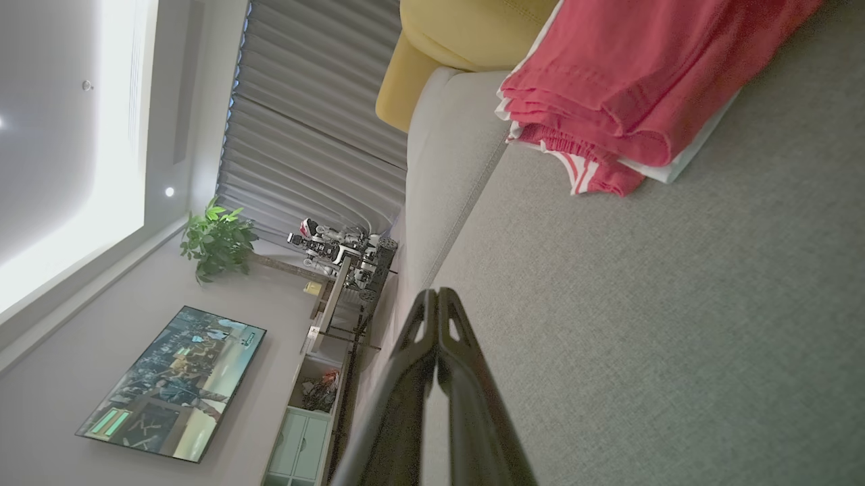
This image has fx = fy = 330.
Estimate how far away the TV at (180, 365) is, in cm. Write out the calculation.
Actual size: about 100.9 cm
Edge pixels: (137, 449), (209, 312)
Size in the image = sqrt((209 - 137)^2 + (449 - 312)^2) = 155 px
Distance from the camera = focal length * actual size / size in the image = 330 * 100.9 / 155 = 214.8 cm
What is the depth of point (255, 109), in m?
3.084
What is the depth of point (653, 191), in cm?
19.3
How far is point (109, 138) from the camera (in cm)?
225.9
